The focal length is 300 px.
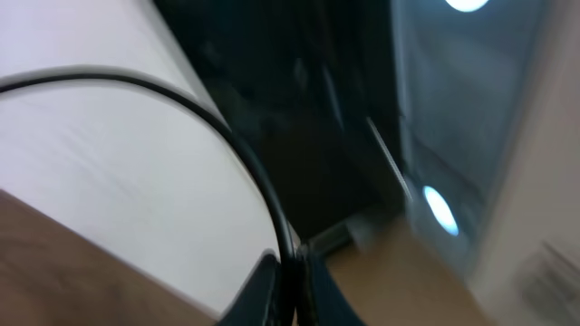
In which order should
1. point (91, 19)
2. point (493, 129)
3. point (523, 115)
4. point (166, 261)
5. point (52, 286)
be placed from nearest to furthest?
1. point (91, 19)
2. point (52, 286)
3. point (166, 261)
4. point (523, 115)
5. point (493, 129)

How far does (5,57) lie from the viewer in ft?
1.33

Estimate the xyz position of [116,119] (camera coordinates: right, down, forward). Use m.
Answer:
(-0.307, -0.076, 0.510)

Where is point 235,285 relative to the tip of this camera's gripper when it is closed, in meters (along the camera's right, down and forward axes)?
(-0.188, 0.370, 0.866)

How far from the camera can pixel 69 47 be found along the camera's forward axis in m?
0.43

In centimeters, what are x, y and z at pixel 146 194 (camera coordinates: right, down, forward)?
(-31.1, 6.7, 62.2)

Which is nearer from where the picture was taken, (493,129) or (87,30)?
(87,30)

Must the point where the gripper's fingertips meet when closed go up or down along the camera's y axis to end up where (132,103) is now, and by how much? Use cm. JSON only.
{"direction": "up", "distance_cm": 13.6}

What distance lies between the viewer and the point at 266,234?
34.02 inches

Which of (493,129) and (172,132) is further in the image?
(493,129)

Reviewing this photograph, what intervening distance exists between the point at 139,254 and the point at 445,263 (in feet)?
2.95

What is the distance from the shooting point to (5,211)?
0.49 m

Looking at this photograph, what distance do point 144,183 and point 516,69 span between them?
3.833ft

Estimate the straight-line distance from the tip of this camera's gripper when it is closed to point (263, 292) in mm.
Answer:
30

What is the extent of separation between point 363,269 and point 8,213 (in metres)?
0.94

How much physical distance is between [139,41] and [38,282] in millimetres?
425

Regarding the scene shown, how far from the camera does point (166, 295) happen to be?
2.609ft

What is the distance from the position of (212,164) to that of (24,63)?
341mm

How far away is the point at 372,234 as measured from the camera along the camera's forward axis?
108.2 centimetres

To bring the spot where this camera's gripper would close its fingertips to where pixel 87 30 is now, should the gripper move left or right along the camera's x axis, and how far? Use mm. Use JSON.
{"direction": "left", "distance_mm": 298}

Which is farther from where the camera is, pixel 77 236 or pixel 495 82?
pixel 495 82

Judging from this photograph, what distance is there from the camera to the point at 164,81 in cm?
50.7

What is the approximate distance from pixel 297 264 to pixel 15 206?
0.65 meters

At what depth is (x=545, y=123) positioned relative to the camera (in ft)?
3.21

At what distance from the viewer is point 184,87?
526mm

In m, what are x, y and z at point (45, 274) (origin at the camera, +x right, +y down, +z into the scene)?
(-0.420, 0.191, 0.495)

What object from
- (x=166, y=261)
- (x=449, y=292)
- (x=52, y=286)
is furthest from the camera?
(x=449, y=292)
